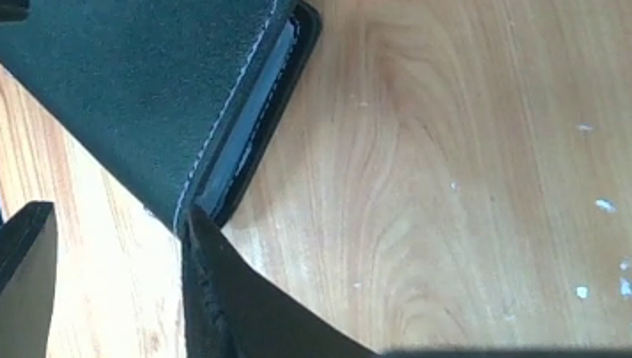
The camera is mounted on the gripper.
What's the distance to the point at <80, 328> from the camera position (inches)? 10.3
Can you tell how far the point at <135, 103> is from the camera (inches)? 7.6
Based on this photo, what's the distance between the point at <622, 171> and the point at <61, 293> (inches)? 7.3
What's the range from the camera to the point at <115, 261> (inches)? 9.6
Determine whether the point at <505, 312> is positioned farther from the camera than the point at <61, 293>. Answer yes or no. no
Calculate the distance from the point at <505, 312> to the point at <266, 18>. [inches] 3.1
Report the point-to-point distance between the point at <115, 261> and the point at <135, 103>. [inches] 2.8
